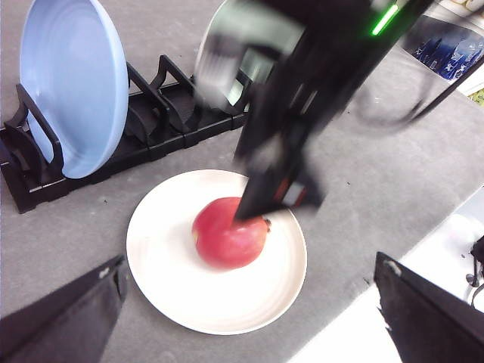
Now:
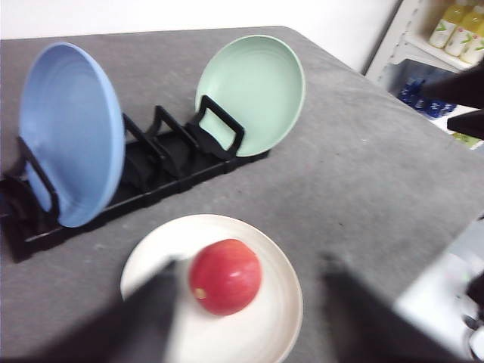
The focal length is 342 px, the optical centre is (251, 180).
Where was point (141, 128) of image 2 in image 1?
[146, 79]
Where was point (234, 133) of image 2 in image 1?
[242, 86]
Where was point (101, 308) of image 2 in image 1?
[108, 258]
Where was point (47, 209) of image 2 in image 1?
[49, 159]
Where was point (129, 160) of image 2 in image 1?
[133, 113]
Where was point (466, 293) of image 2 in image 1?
[470, 252]
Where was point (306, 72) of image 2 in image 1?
hidden
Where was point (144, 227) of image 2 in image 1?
[149, 181]
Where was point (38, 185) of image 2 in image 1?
[41, 135]
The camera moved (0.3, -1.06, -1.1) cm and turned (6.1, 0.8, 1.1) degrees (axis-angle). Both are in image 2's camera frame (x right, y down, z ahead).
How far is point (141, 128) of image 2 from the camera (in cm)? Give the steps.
Same point in image 1: (146, 79)
Lens distortion: small
Corrected for the turn = (146, 79) rotated by (-6.1, -0.8, -1.1) degrees = (142, 119)
Disparity in y = 119 − 128 = -9 px, too small to triangulate
Estimated depth ≈ 59.2 cm
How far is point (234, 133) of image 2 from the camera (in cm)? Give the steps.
Same point in image 1: (242, 86)
Lens distortion: small
Corrected for the turn = (242, 86) rotated by (-6.1, -0.8, -1.1) degrees = (236, 124)
Disparity in y = 124 − 133 = -9 px, too small to triangulate
Estimated depth ≈ 54.8 cm
